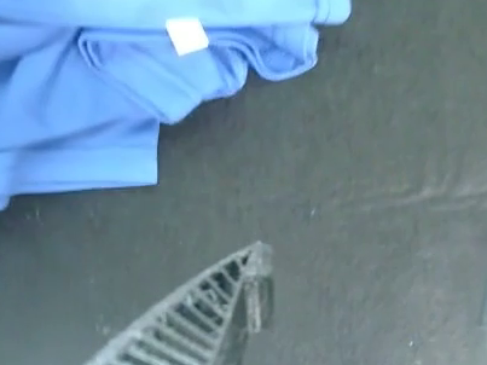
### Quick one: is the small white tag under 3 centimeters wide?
yes

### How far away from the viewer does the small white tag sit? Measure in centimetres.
23.2 centimeters

